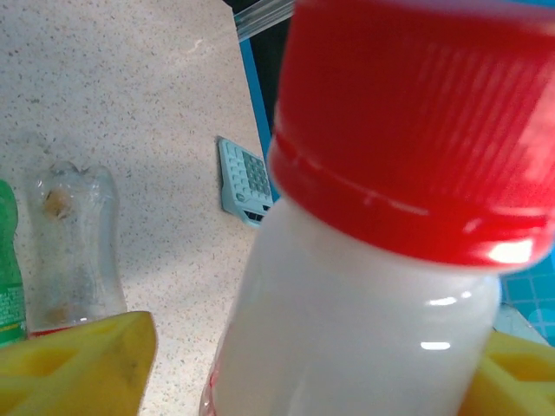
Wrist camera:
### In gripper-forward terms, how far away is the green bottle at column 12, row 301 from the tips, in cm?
7.5

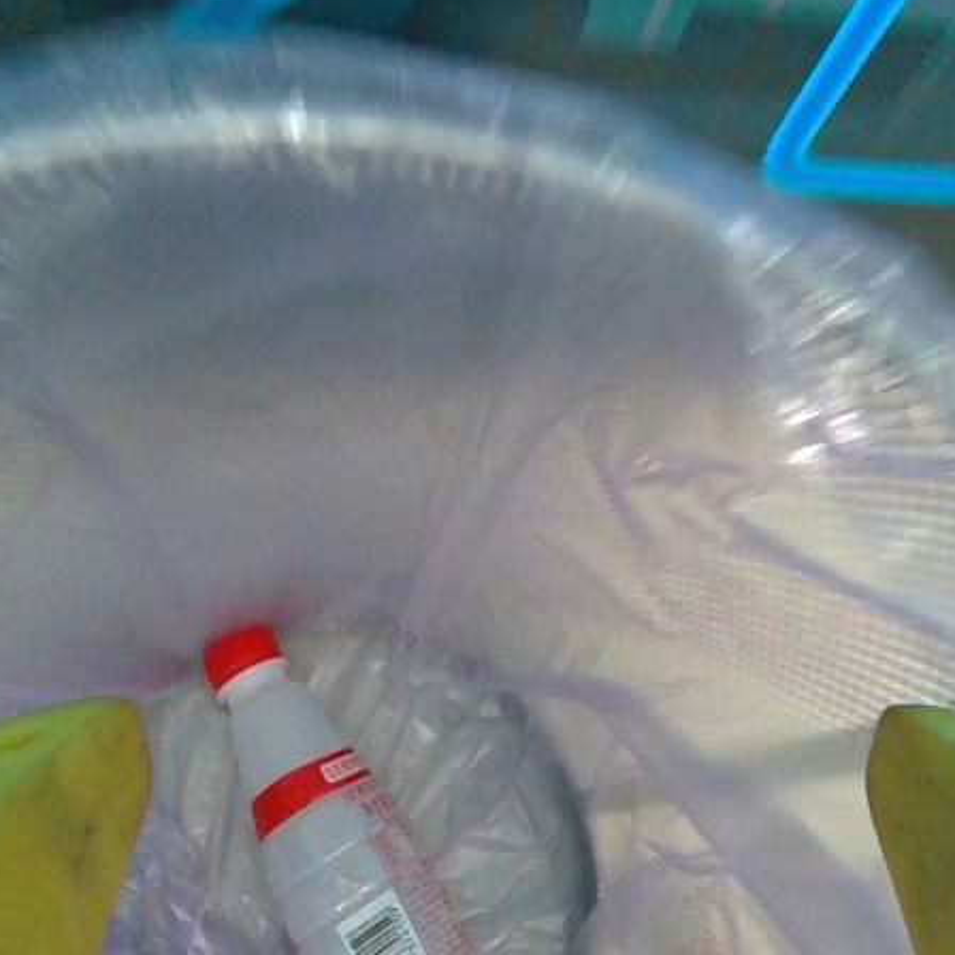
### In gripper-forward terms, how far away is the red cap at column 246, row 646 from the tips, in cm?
19.1

